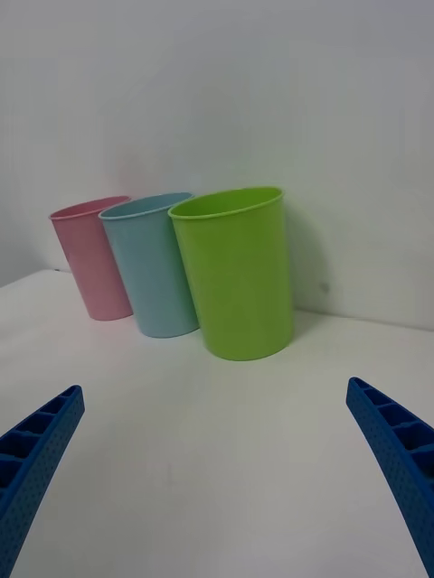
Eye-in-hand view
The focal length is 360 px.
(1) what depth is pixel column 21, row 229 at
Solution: 117.0 cm.
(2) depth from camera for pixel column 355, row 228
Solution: 51.5 cm.
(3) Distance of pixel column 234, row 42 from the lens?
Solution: 49.8 cm.
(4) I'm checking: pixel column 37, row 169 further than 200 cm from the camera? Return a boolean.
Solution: False
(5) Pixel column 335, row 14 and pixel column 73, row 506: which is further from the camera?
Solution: Pixel column 335, row 14.
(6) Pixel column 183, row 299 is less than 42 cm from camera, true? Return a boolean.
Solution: False
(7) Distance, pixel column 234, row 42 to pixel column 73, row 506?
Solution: 61.3 cm.
